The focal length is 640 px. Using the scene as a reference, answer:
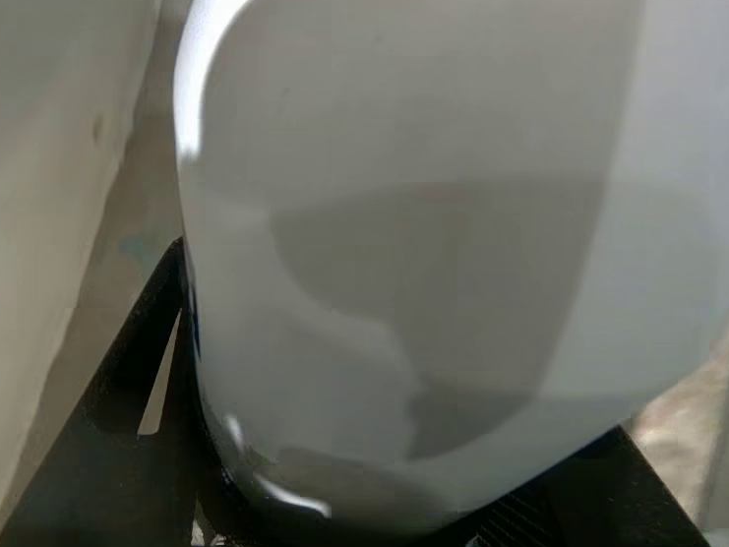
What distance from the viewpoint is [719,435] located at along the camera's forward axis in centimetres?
32.4

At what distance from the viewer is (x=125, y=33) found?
1.120ft

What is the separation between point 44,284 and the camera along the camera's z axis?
326mm

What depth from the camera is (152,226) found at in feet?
1.234

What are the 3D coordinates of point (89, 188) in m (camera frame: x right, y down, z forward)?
(-0.159, -0.049, 0.346)

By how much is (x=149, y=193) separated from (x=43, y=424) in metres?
0.155

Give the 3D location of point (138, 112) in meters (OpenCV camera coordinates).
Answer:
(-0.141, -0.101, 0.378)

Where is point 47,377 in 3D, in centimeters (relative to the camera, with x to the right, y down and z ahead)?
(-19.3, 6.3, 36.1)

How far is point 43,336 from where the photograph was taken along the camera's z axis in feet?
1.136

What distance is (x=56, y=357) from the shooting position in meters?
0.362

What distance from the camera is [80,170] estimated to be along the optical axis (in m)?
0.328

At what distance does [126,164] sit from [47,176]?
8.3 cm

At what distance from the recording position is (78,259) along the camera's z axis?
357 millimetres

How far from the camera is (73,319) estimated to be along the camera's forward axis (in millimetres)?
365
